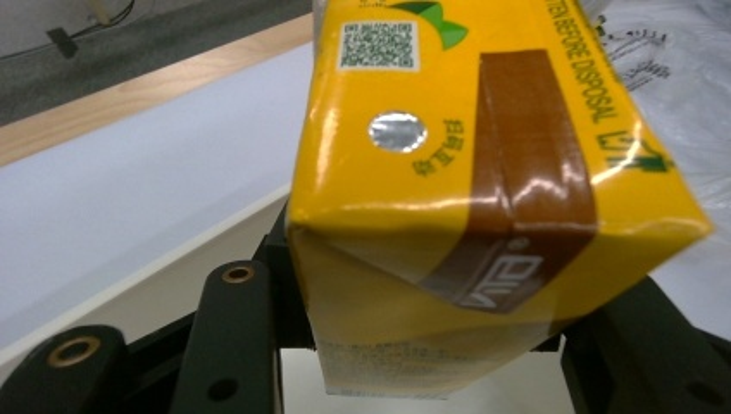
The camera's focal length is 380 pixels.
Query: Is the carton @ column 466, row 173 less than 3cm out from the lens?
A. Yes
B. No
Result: B
